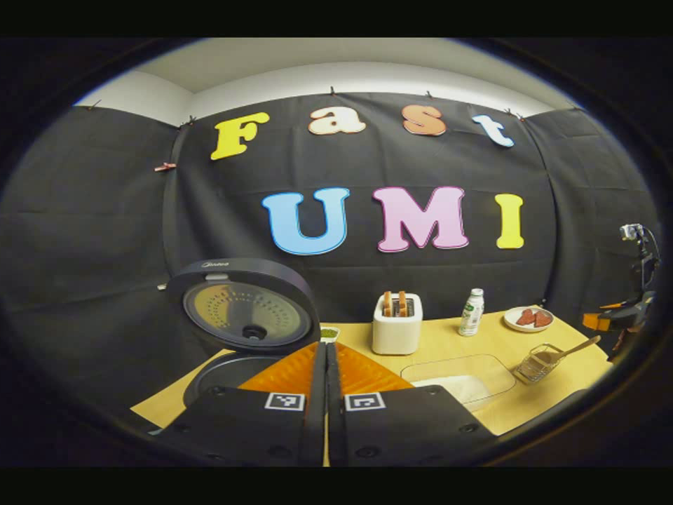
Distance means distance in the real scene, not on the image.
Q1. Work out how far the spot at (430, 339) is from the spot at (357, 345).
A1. It's about 241 mm.

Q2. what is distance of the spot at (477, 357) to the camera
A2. 467 mm or so.

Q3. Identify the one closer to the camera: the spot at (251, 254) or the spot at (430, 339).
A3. That would be the spot at (430, 339).

